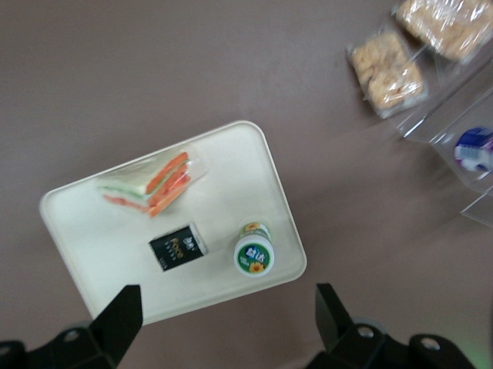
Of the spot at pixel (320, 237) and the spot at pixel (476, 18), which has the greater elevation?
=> The spot at pixel (476, 18)
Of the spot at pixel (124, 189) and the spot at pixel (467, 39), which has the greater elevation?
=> The spot at pixel (124, 189)
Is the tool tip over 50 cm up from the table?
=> No
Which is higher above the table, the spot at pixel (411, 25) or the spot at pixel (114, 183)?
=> The spot at pixel (114, 183)
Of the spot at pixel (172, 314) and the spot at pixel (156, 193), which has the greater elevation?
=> The spot at pixel (156, 193)
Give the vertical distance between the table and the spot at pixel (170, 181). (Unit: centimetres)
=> 5.4 cm
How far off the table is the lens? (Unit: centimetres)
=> 45.6 cm
